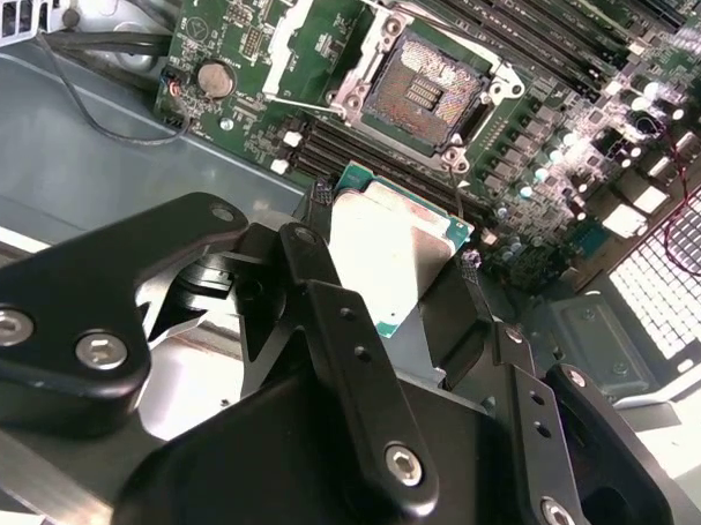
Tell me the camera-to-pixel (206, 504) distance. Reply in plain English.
Somewhere near 2.2 inches.
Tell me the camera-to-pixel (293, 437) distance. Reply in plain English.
Somewhere near 2.8 inches.
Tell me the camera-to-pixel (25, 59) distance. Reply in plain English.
Somewhere near 10.4 inches.
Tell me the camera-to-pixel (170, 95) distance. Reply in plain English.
Somewhere near 11.0 inches.
